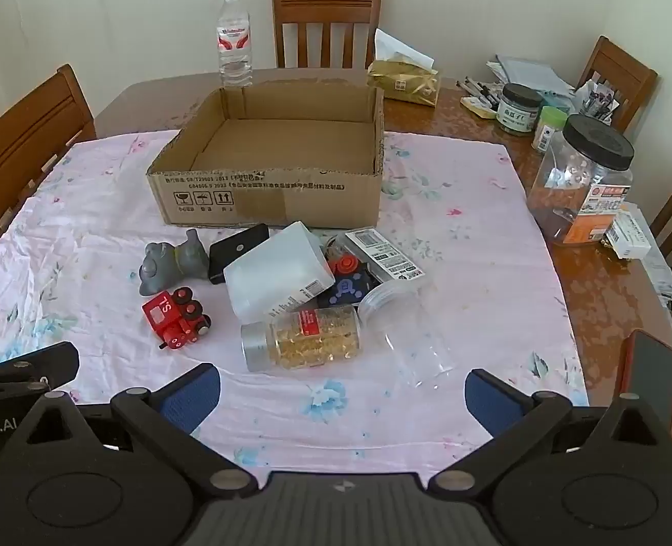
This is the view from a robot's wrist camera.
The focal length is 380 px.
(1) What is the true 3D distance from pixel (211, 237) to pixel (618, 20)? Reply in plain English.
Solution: Straight line: 1.626 meters.
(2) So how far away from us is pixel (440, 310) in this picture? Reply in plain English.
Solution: It's 0.351 meters away.
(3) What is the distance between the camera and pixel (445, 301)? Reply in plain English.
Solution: Roughly 0.357 meters.
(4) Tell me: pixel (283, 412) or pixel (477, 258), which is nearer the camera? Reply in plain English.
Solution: Pixel (283, 412) is closest.
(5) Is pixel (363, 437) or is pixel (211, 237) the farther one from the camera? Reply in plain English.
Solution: Farther: pixel (211, 237)
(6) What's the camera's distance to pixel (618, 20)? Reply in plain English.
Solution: I'd estimate 0.914 meters.
